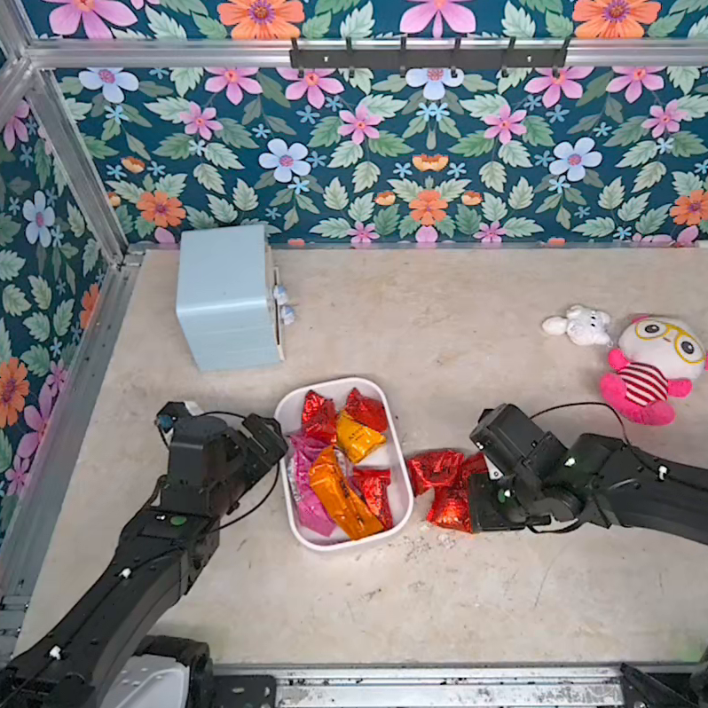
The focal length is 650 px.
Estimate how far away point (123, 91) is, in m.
1.01
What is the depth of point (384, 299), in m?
1.16
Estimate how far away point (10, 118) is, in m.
0.95
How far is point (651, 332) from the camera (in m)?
1.01
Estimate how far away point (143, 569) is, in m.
0.57
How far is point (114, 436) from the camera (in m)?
0.98
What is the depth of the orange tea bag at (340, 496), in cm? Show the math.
Real size: about 12.0 cm
Edges: (315, 456), (366, 535)
Size in pixels = sqrt((366 - 315)^2 + (535 - 456)^2) = 94 px
Distance from the camera = focal length * real size / size in pixels = 650 * 12.0 / 94 = 83.0 cm
